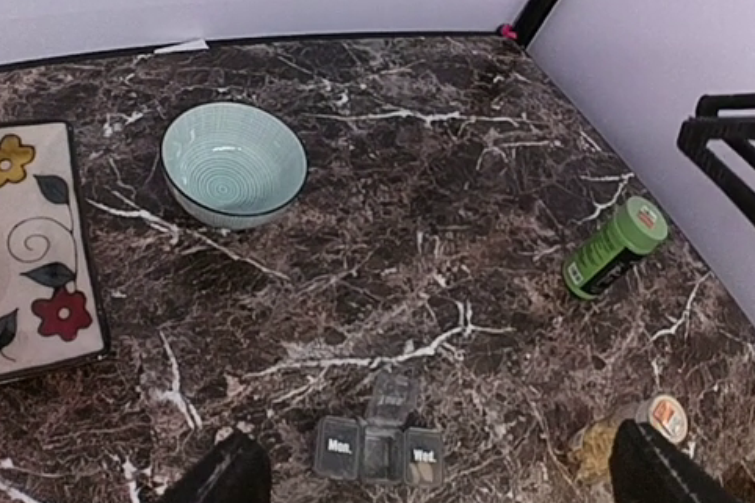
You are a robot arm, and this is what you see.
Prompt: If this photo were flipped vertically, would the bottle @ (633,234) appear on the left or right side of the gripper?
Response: right

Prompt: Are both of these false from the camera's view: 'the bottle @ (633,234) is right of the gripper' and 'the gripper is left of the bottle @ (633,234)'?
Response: no

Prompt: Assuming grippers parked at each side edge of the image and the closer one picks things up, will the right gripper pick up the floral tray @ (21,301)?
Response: no

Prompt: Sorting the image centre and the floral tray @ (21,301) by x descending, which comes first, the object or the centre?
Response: the centre

